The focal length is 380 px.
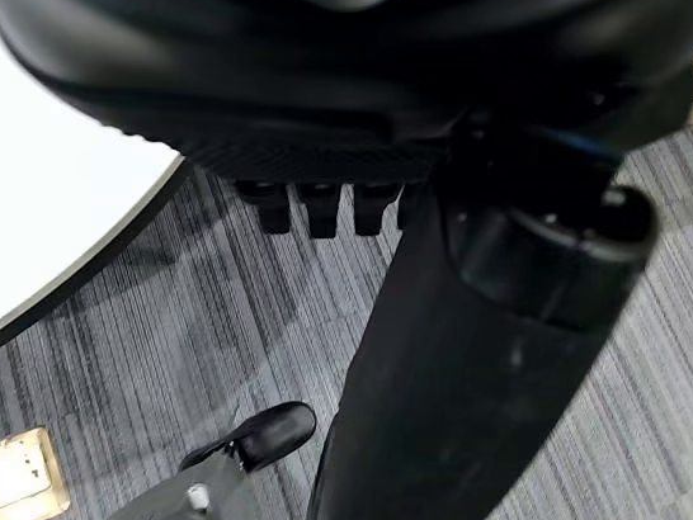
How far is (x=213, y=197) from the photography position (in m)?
0.661

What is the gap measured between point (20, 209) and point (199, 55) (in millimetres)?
257

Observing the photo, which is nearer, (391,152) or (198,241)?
(391,152)

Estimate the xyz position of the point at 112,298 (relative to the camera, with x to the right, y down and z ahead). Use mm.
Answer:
(-356, 60, 594)

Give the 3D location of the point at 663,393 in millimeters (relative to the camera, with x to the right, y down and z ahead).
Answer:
(577, 244, 682)

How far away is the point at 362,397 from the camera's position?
0.067 m

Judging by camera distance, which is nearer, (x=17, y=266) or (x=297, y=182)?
(x=297, y=182)

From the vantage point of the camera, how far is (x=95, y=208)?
0.241m

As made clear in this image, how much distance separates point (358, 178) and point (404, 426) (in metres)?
0.050

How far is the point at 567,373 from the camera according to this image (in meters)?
0.048

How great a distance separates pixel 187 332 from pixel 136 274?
122mm

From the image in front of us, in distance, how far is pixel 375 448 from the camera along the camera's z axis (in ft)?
0.212

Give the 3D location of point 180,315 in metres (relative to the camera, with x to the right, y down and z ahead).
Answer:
(-0.257, 0.086, 0.602)

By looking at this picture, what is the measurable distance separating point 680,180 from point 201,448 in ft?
3.502

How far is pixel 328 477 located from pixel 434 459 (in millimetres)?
31

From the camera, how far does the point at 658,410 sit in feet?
2.202

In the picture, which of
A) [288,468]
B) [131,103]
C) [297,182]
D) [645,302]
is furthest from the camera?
[645,302]

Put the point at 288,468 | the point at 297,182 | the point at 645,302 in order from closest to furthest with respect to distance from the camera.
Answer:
the point at 297,182
the point at 288,468
the point at 645,302

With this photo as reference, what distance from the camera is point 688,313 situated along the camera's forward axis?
737mm

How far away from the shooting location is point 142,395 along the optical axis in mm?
565

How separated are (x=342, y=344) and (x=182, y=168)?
0.431m

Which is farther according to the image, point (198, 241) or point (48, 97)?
point (198, 241)

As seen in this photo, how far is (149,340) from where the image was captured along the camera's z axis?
585 mm
